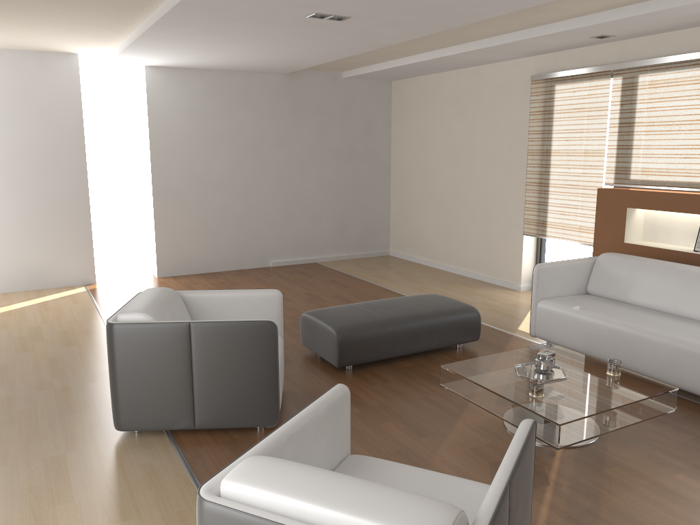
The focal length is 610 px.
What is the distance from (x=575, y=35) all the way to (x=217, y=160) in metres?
4.38

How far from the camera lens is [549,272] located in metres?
4.85

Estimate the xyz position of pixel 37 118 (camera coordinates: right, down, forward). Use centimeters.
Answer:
(-339, -156, 658)

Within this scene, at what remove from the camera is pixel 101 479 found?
291 cm

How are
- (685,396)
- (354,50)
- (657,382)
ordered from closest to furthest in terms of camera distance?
(657,382), (685,396), (354,50)

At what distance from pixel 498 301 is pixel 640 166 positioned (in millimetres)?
1878

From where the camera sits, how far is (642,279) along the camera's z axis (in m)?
4.66

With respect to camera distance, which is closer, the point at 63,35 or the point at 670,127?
the point at 670,127

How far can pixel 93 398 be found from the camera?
12.6 feet

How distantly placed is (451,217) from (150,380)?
17.1ft

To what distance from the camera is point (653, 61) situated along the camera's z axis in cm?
512

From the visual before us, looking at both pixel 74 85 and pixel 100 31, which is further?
pixel 74 85

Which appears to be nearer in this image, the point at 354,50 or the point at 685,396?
the point at 685,396

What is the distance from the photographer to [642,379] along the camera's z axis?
3.37m

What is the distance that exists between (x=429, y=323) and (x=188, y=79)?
4.58 metres

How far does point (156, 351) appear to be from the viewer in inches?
127

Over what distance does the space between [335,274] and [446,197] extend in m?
1.74

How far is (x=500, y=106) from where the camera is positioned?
22.3 feet

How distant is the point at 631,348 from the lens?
4100mm

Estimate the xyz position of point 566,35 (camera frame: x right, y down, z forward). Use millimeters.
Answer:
(1850, -1938, 5185)

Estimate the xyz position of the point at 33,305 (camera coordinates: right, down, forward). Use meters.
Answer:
(-3.20, 0.44, 6.14)

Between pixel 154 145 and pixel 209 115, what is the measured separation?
30.4 inches

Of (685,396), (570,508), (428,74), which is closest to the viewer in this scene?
(570,508)
